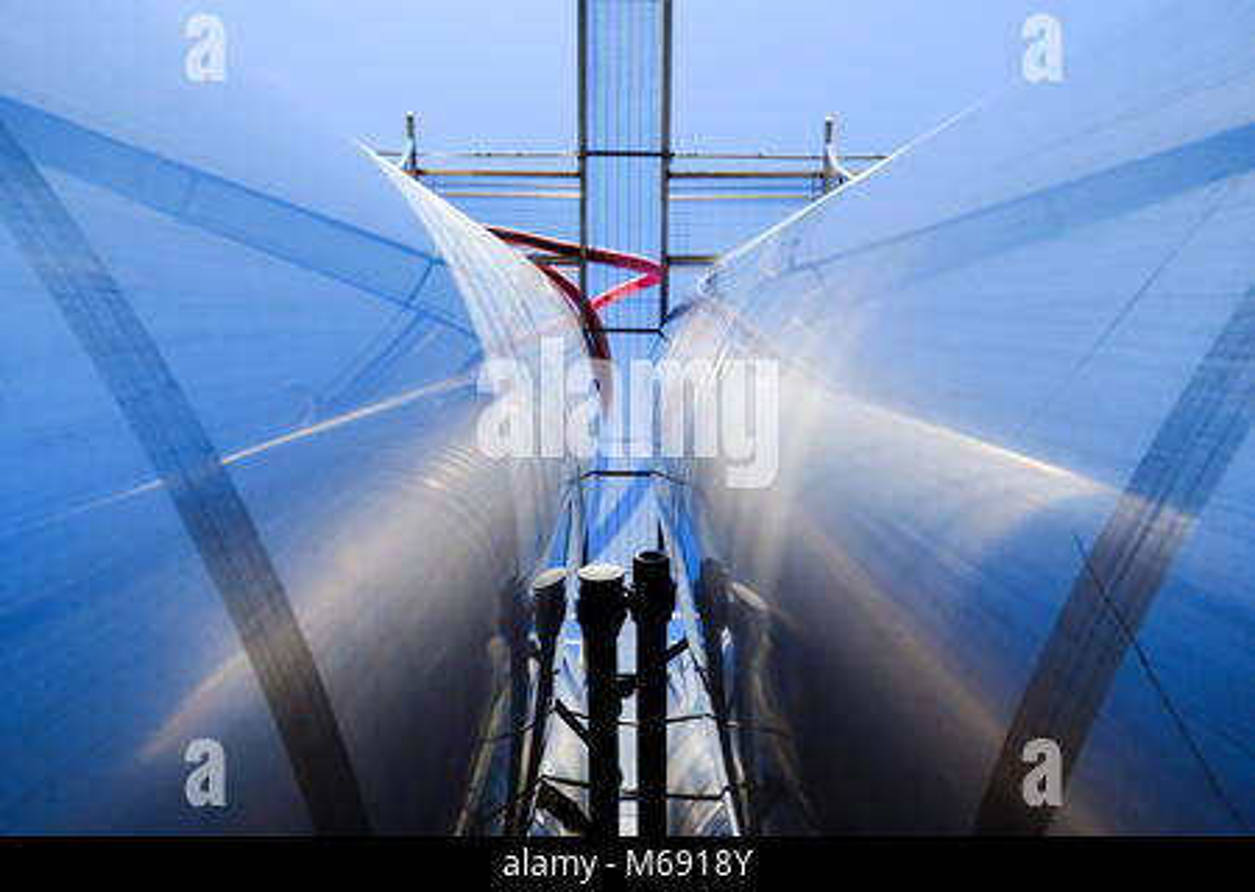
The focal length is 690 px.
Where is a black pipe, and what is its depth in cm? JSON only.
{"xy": [651, 687], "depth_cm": 244.2}
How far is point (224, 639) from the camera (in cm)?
93.6
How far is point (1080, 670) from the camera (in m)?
0.941
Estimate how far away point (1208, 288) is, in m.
0.966
